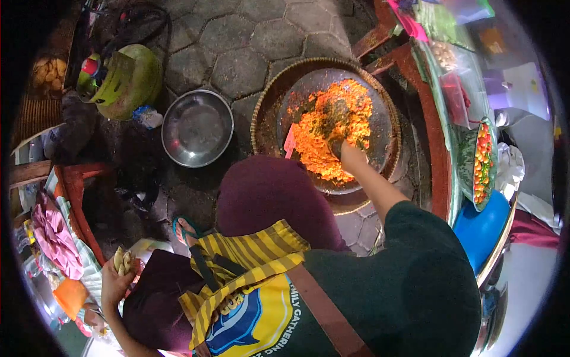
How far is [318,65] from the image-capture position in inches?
21.75

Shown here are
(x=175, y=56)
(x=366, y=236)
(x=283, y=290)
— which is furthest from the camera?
(x=366, y=236)

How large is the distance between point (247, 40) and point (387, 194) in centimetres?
67.8

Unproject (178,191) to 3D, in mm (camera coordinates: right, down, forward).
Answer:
(-392, 41, 570)

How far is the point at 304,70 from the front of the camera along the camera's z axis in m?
0.559

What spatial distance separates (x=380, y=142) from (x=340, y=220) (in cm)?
34.6

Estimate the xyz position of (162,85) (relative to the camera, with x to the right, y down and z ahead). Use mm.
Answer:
(-462, -351, 489)

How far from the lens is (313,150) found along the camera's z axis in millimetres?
561

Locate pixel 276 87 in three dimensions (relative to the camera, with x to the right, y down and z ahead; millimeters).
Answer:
(-40, -317, 568)

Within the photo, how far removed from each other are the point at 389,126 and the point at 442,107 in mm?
235

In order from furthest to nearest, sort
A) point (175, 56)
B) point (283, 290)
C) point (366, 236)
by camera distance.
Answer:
point (366, 236) → point (175, 56) → point (283, 290)

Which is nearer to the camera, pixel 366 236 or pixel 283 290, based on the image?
pixel 283 290

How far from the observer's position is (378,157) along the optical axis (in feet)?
1.928

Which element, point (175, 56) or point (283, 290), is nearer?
point (283, 290)

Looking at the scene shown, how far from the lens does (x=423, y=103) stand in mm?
393

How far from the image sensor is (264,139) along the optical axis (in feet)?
1.870

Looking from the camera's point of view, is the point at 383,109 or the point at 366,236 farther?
the point at 366,236

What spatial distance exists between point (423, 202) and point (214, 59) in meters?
1.161

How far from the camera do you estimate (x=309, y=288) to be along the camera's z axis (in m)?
0.181

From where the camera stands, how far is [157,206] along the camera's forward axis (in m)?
0.570

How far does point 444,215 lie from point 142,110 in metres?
1.007

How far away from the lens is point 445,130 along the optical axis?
34.4cm

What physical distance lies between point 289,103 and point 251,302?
0.489 m
